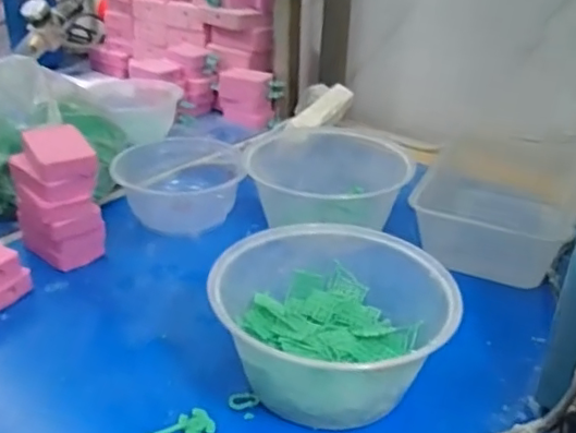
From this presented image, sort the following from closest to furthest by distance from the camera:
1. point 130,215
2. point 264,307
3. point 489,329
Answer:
point 264,307 < point 489,329 < point 130,215

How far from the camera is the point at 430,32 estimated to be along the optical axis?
83.0 centimetres

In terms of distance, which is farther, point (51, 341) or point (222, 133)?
point (222, 133)

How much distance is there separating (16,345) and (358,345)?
0.263m

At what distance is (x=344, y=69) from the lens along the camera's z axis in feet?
2.934

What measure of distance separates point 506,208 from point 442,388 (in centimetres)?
31.2

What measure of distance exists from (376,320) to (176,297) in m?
0.169

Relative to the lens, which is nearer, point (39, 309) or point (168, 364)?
point (168, 364)

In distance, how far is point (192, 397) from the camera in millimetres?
437

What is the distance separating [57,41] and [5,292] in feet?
2.098

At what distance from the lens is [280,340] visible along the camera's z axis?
0.447m

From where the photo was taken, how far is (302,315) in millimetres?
469

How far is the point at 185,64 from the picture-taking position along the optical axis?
924 millimetres

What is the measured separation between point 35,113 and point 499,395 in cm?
49.6

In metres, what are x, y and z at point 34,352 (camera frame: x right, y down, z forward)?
(-0.191, 0.102, 0.479)

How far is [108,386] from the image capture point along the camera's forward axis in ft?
1.462

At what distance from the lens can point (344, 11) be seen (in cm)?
85.4

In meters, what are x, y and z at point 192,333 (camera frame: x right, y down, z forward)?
(-0.075, 0.091, 0.491)

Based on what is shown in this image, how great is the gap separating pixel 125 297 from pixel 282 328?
156 millimetres

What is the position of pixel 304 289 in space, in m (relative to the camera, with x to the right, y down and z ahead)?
(0.013, 0.058, 0.494)

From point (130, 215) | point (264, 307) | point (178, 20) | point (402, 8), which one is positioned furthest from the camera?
point (178, 20)

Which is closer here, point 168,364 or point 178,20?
point 168,364

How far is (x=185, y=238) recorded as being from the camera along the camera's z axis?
2.065ft
